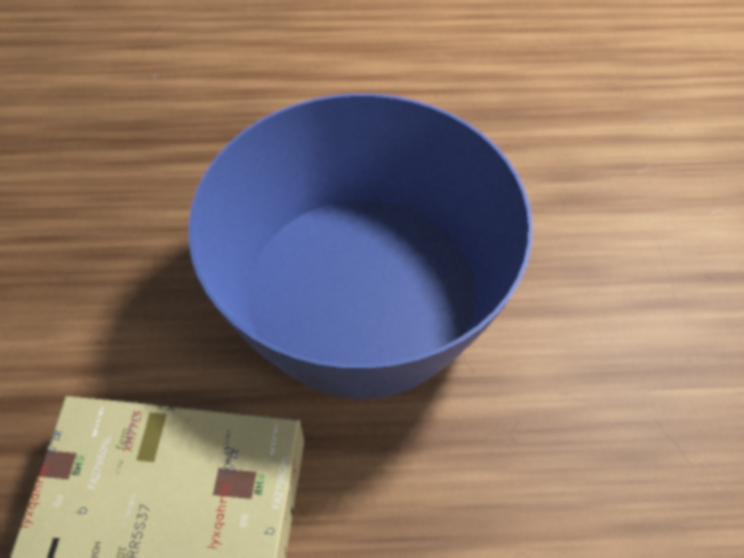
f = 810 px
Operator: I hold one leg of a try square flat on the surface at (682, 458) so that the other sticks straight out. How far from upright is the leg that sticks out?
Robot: approx. 0°
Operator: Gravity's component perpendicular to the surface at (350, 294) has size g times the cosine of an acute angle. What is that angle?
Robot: approx. 0°
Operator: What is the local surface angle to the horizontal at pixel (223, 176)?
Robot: approx. 79°
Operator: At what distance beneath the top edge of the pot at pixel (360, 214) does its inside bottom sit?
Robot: approx. 4.8 centimeters
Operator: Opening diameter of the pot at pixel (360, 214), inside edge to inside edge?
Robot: approx. 11.7 centimeters
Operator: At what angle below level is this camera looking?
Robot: approx. 57°
